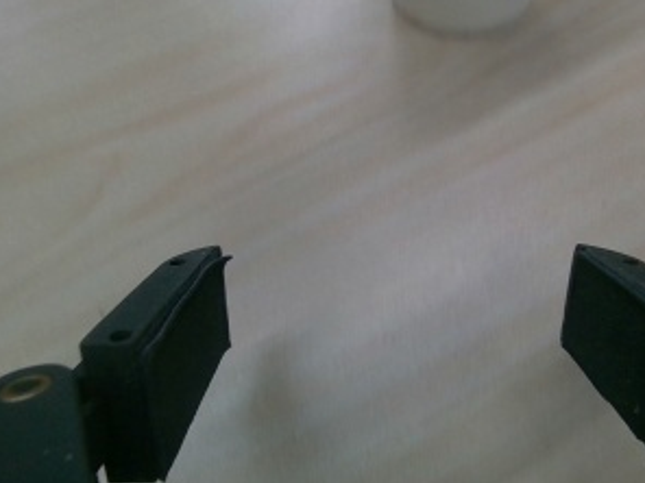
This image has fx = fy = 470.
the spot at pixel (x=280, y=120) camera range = 16cm
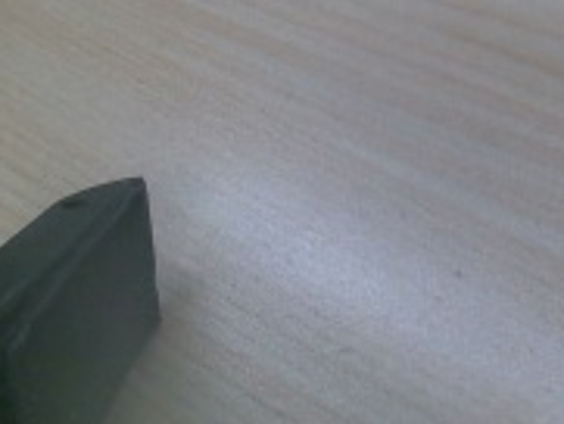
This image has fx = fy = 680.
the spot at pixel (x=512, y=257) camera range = 10cm
